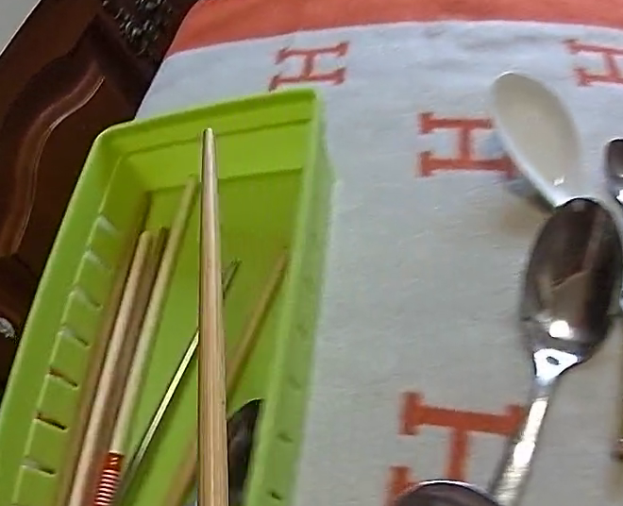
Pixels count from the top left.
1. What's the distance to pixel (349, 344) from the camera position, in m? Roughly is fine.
about 0.23 m
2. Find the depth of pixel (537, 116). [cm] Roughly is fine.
about 25 cm
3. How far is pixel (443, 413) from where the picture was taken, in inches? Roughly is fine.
about 8 in
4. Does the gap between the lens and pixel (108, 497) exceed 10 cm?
yes
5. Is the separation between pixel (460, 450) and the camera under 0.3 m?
yes
